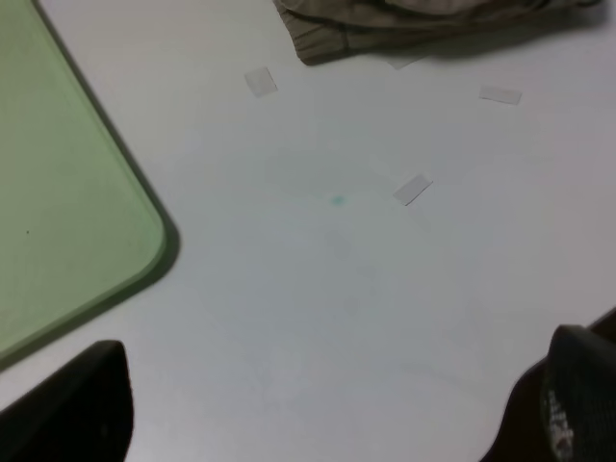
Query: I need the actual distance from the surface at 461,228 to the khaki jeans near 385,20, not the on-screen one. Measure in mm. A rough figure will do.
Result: Roughly 172 millimeters.
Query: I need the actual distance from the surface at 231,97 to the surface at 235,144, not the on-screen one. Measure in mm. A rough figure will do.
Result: Roughly 49 millimeters.
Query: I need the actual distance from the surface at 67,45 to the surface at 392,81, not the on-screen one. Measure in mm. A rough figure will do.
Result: Roughly 288 millimeters.
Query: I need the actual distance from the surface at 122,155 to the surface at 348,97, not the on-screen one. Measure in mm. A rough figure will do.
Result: Roughly 178 millimeters.
